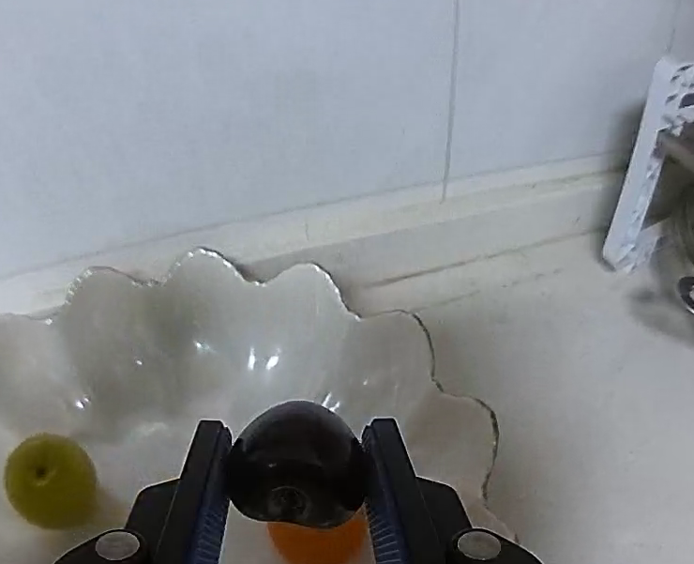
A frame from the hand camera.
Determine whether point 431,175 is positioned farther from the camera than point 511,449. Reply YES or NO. YES.
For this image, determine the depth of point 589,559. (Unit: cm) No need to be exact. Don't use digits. Twenty-five centimetres.
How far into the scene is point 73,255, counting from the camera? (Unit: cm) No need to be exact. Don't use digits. Thirty-two centimetres.
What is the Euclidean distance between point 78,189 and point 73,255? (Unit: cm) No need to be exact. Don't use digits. Five centimetres.
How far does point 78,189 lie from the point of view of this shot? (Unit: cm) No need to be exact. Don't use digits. Thirty centimetres.
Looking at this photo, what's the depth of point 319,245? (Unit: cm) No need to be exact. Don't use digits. Thirty-six centimetres.
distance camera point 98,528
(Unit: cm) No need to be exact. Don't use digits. Twenty-five centimetres.
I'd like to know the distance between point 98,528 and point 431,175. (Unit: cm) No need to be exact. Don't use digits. Twenty-nine centimetres.
